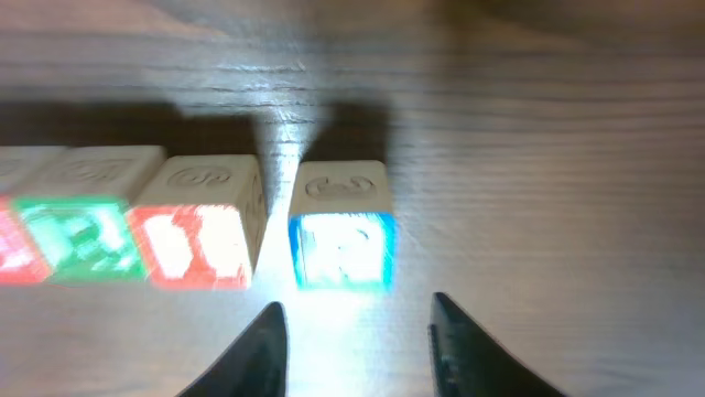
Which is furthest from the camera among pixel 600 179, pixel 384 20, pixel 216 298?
pixel 216 298

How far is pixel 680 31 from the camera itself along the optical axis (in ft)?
0.332

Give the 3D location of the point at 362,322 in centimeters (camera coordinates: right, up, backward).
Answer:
(0.7, -6.0, -17.1)

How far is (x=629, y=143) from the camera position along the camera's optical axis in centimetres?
12.1

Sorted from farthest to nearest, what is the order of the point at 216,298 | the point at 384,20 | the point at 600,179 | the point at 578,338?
the point at 578,338
the point at 216,298
the point at 600,179
the point at 384,20

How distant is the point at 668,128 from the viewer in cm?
11.8

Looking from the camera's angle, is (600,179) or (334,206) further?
(600,179)

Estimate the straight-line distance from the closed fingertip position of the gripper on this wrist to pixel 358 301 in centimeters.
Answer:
6.9

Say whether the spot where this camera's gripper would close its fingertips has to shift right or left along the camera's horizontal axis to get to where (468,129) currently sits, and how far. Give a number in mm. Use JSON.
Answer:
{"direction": "right", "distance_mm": 39}

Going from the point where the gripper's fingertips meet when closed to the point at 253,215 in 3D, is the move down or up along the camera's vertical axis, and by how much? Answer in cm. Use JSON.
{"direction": "up", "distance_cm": 2.9}

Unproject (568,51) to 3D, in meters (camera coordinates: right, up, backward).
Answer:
(0.064, 0.043, -0.104)

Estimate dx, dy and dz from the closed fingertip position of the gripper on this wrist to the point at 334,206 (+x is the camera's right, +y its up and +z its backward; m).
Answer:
(-0.004, 0.032, -0.006)

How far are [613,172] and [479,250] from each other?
0.055 metres

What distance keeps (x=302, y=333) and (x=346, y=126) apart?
0.110m

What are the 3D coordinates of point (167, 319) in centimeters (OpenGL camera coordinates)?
(-8.6, -5.8, -16.8)

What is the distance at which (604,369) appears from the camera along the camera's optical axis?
197 millimetres

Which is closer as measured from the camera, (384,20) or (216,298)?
(384,20)

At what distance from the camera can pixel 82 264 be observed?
10.6 centimetres

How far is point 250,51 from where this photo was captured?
0.102 meters

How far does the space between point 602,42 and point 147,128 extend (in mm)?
141

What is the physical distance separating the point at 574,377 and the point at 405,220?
0.156 m

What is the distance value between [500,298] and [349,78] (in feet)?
0.396

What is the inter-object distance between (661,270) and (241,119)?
0.185 m

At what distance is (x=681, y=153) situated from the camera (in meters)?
0.123

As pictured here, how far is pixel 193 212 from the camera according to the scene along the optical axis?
97 mm

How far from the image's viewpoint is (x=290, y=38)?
0.330 ft

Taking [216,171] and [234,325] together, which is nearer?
[216,171]
